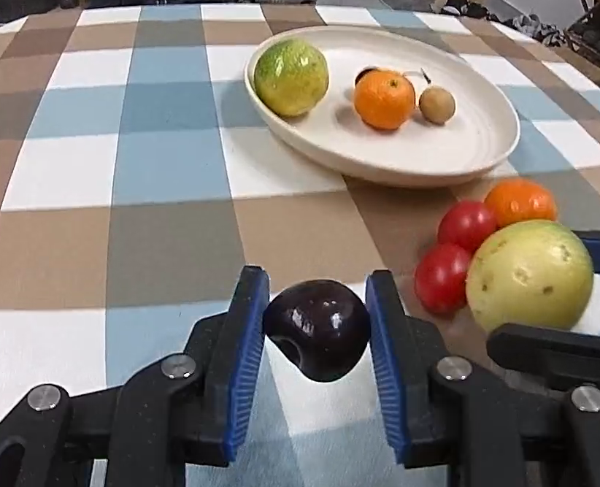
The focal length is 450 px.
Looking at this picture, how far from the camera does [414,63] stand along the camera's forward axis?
0.36 m

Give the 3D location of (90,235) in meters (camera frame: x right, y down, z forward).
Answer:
(-0.104, -0.001, 0.207)

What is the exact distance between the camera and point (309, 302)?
11.4 centimetres

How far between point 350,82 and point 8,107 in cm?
26.6

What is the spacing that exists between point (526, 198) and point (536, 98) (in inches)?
9.21

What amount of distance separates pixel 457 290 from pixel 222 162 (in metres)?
0.15

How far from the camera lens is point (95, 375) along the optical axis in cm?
16.1

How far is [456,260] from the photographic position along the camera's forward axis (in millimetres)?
188

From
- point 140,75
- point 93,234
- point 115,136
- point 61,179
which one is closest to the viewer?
point 93,234

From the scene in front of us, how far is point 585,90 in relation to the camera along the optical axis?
42.3 centimetres

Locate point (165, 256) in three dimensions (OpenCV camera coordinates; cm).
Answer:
(-6.3, 0.7, 20.6)

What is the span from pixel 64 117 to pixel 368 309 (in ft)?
0.82

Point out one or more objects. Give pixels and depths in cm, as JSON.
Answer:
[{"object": "cream plate", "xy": [467, 144], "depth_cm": 29.9}, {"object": "dark purple plum", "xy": [319, 327], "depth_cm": 11.0}, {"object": "small brown longan", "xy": [436, 105], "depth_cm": 29.7}, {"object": "green-yellow fruit", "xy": [291, 77], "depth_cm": 25.4}]

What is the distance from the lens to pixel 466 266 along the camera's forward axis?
0.19 m

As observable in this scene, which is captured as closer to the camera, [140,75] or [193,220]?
[193,220]

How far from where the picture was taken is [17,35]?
13.43 inches

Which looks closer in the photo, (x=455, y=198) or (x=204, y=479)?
(x=204, y=479)

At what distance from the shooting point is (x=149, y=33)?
1.197 feet
